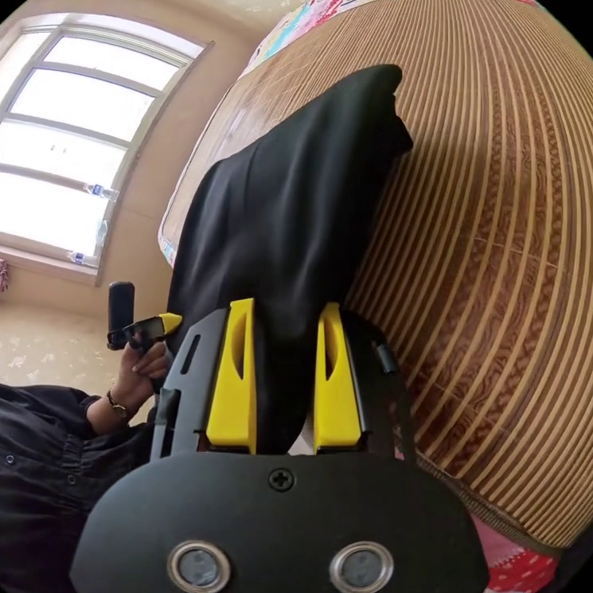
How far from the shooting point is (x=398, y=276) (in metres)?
0.174

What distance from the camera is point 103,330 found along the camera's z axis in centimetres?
124.7

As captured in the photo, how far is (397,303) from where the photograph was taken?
16.9 cm

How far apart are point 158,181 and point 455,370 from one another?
1.797 meters

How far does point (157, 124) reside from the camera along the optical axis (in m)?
1.108

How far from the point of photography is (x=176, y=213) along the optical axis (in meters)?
0.819

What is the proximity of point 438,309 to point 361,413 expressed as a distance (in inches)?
4.72

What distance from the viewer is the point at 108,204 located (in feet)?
3.873

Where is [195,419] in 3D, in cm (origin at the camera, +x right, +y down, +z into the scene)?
(-3.1, 3.8, 5.9)

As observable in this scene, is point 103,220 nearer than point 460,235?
No

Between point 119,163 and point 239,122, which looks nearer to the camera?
point 239,122

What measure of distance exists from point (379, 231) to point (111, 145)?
2001 millimetres

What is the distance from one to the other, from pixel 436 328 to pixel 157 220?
1742 mm

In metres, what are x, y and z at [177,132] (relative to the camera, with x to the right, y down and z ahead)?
(-0.823, -1.184, 1.197)

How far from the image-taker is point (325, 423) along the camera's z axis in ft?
0.200

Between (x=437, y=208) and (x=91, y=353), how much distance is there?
1.680 meters

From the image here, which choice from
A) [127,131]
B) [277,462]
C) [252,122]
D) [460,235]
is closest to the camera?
[277,462]

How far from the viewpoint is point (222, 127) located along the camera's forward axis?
69.9cm

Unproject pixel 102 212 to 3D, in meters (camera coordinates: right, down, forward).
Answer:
(-1.429, -0.655, 1.198)

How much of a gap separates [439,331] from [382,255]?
8.0 cm

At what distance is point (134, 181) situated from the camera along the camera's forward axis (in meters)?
1.190

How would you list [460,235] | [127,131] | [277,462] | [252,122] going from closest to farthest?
[277,462], [460,235], [252,122], [127,131]

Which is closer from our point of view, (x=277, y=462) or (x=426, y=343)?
(x=277, y=462)
